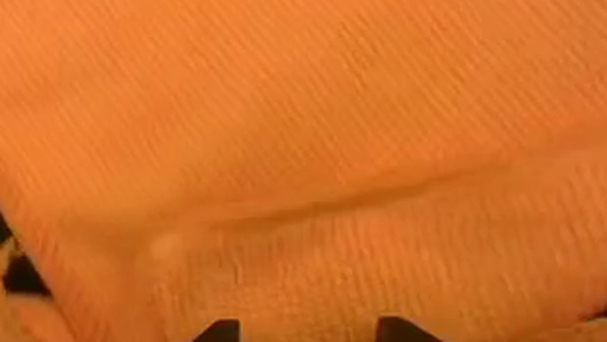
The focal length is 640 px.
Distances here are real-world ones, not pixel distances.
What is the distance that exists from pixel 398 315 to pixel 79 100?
0.252 ft

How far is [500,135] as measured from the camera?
5.03 inches

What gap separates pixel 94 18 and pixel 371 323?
0.085 meters

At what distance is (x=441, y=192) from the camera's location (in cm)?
12.4

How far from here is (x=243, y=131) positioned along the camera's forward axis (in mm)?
127

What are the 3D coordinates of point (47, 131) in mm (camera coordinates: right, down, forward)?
(-52, -8, 128)

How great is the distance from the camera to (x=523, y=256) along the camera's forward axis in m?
0.118

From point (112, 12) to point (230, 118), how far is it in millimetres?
35

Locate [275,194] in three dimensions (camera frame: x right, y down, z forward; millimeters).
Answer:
(-6, 5, 125)

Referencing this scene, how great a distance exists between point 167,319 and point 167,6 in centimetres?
6.5

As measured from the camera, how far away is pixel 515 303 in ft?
0.384

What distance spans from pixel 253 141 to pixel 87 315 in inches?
1.86

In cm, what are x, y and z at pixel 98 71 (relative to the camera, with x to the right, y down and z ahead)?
(-4.3, -2.1, 13.2)

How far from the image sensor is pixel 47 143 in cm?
12.7

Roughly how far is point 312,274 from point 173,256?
26 millimetres

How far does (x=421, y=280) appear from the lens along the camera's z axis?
0.117 metres

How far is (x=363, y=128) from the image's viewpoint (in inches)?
5.02

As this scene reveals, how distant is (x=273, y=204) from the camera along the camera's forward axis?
0.124 metres
